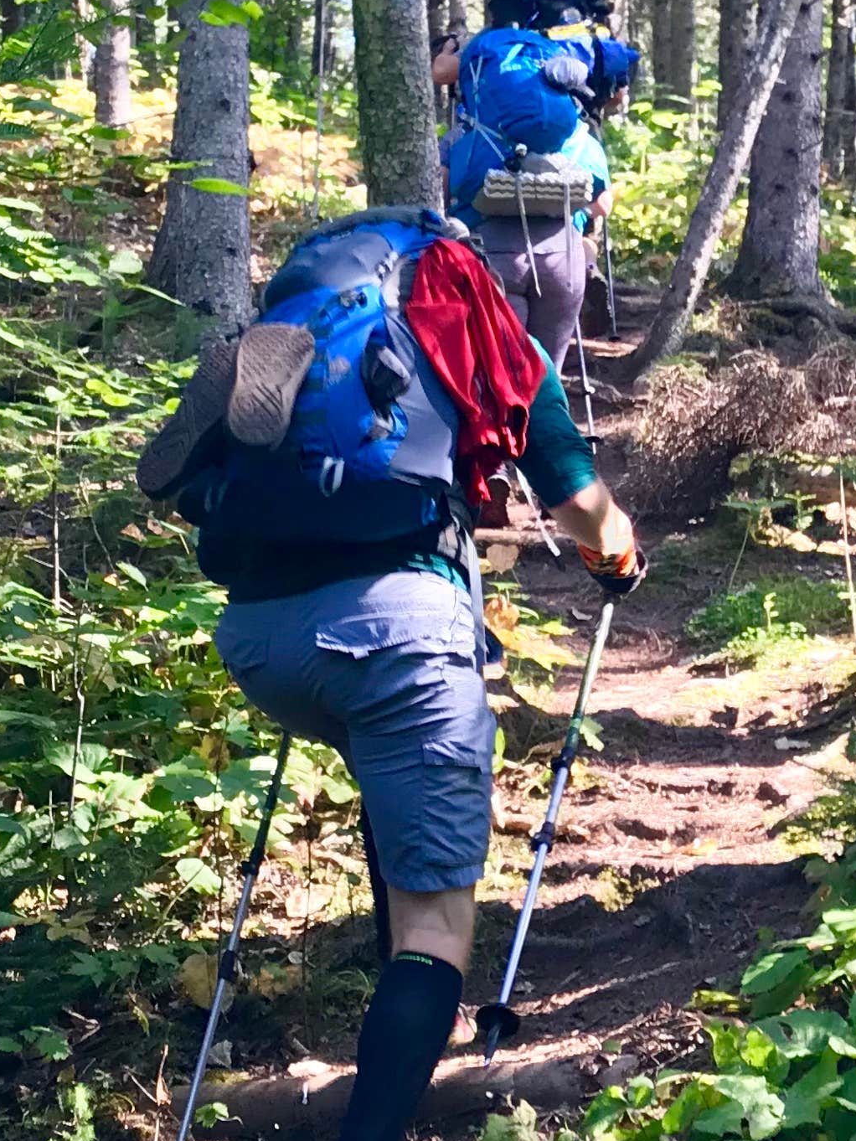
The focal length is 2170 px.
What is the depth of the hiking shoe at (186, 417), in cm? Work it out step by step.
Opposite edges: (236, 340), (146, 497)
Real span across the line of sight ≈ 36.1 cm
Span in pixels = √((236 − 146)² + (497 − 340)²) = 181 px
Depth = focal length × real span ÷ span in pixels = 2170 × 36.1 ÷ 181 = 432.8 cm
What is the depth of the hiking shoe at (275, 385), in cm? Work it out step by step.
Opposite edges: (279, 322), (261, 448)
Real span across the line of sight ≈ 24.8 cm
Span in pixels = √((279 − 261)² + (448 − 322)²) = 127 px
Depth = focal length × real span ÷ span in pixels = 2170 × 24.8 ÷ 127 = 423.7 cm
